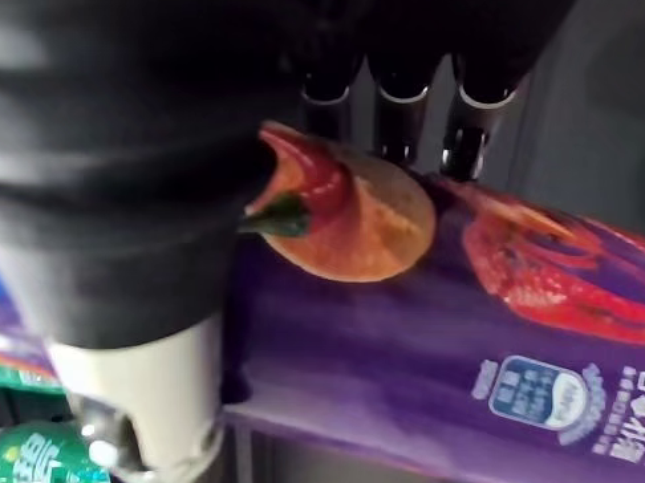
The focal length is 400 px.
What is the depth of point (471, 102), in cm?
10.7
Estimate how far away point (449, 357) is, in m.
0.086
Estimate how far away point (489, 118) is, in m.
0.116
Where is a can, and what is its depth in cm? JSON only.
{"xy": [466, 333], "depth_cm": 8.8}
